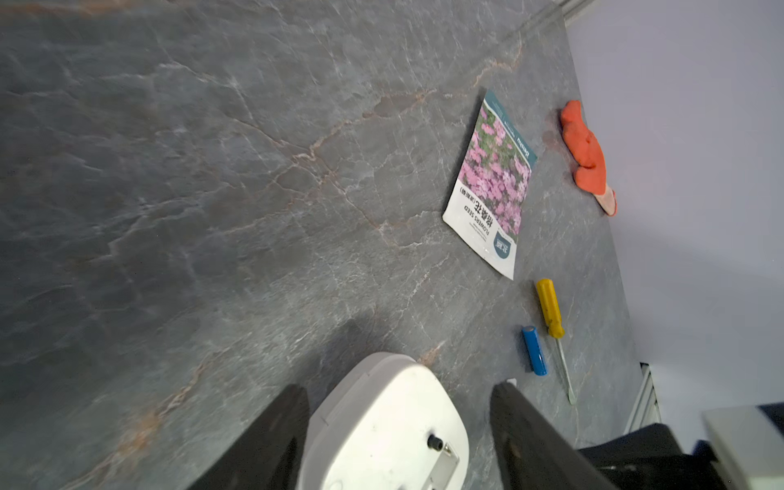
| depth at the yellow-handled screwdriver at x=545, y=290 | 0.317 metres |
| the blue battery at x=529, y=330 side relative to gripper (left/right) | right |
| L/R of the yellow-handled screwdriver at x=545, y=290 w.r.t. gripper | right |
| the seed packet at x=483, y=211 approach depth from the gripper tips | 0.191 metres |
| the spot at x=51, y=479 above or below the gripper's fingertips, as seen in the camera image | below |
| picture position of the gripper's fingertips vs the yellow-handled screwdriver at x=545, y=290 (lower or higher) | lower |
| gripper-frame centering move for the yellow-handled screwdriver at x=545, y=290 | 0.173 metres to the right, 0.102 metres down |
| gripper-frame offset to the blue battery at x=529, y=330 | 0.142 metres to the right, 0.123 metres down, 0.158 metres forward |
